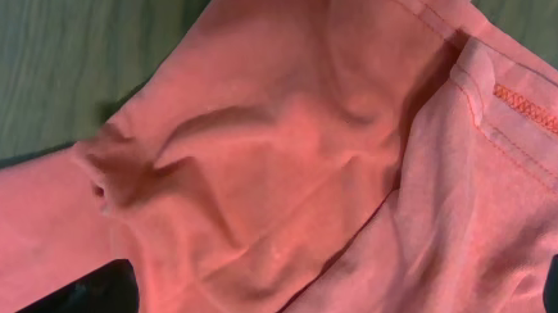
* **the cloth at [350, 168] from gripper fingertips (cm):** 11.8
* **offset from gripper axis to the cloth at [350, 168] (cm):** right by 0.6; down by 3.0
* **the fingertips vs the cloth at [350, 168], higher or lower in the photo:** lower
